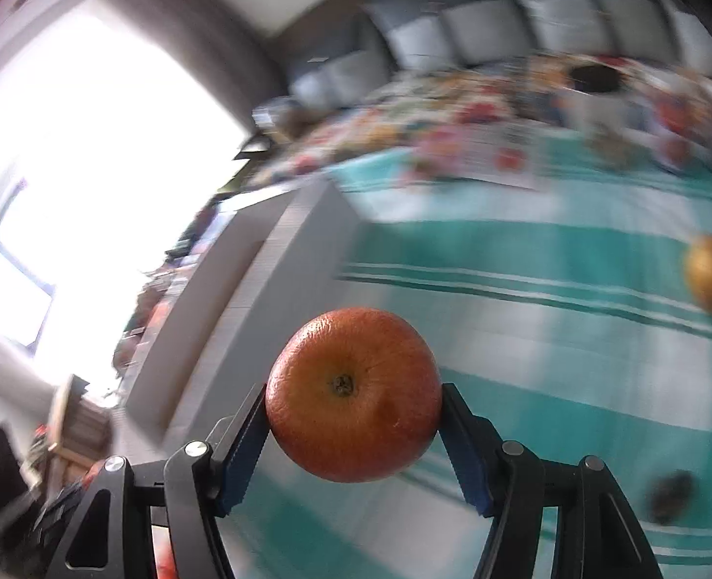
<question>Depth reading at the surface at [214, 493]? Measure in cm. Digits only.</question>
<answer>5.6</answer>
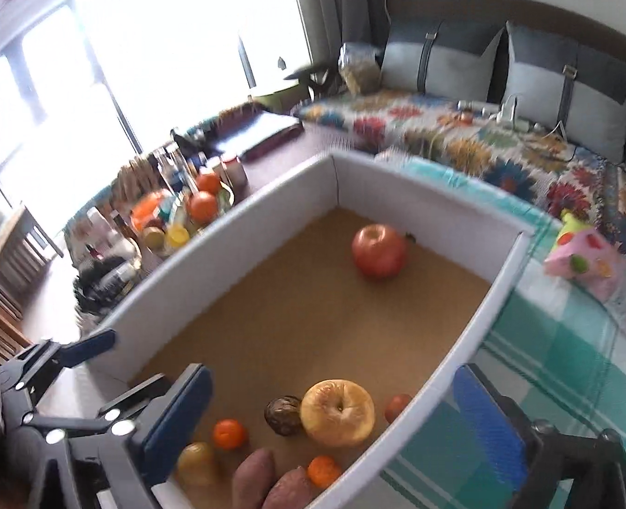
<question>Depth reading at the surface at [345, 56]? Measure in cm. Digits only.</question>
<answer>109.9</answer>
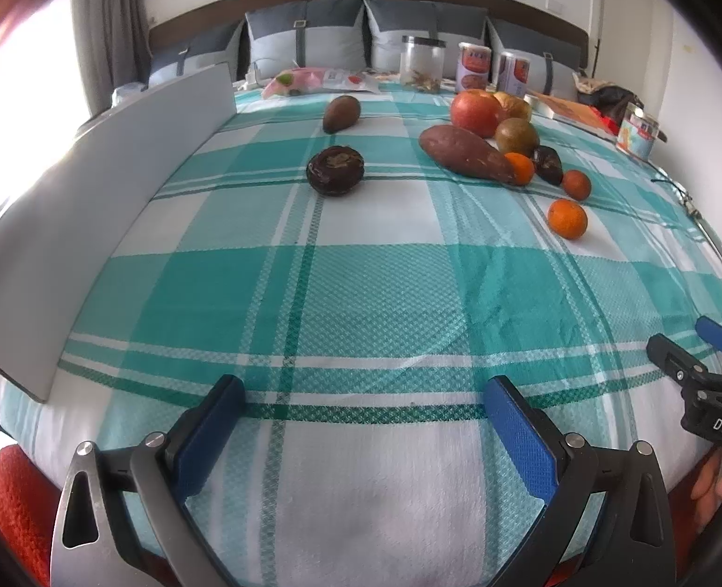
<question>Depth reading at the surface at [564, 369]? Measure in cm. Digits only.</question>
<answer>11.0</answer>
